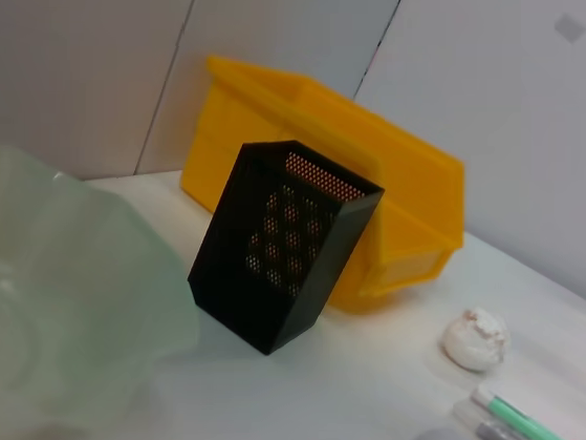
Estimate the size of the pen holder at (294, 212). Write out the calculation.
Physical size ≈ 12.9 cm
Edges: (228, 328), (321, 156)
Size in the image = √((321 - 228)² + (328 - 156)²) = 196 px
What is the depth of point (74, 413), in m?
0.280
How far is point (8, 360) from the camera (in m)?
0.301
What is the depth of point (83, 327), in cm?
33.7
